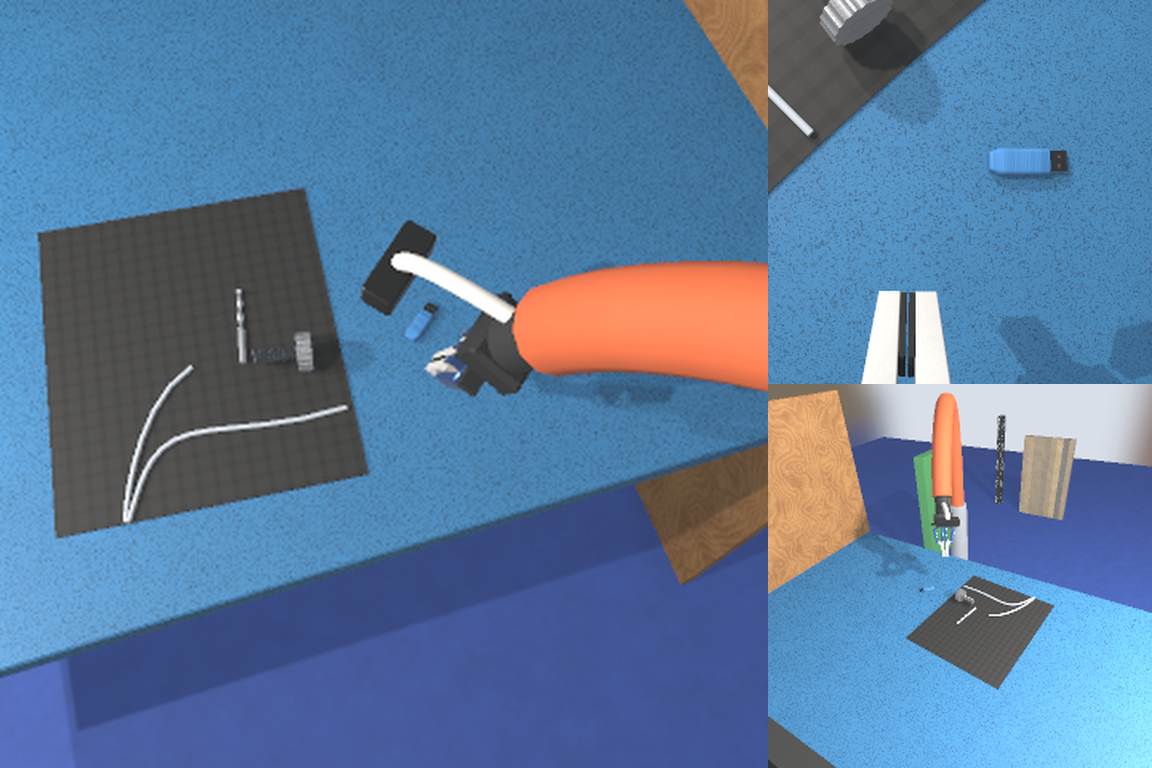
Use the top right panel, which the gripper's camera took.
1. Work out how far the plug located at (1025,161) is from the camera's viewpoint. Round it. Tell me briefly.
Approximately 9 inches.
2. Need the closer of the spot at (1115,350) and the bolt located at (851,3) to the camera. Tell me briefly.
The closer one is the bolt located at (851,3).
3. Camera-to-spot at (973,25) range? Round it. Tell me briefly.
Close to 9 inches.
4. Compute the depth of the spot at (786,231) in camera coordinates. Round it. Tell me briefly.
8 inches from the camera.
5. How far is the spot at (890,155) from me, looking through this camera? Round it. Tell me briefly.
Maybe 8 inches.
6. What distance is the spot at (950,61) from the camera at? Round it. Tell me briefly.
Roughly 9 inches.
7. Guess how far the spot at (842,215) is from the lens. Round it. Tell me briefly.
8 inches or so.
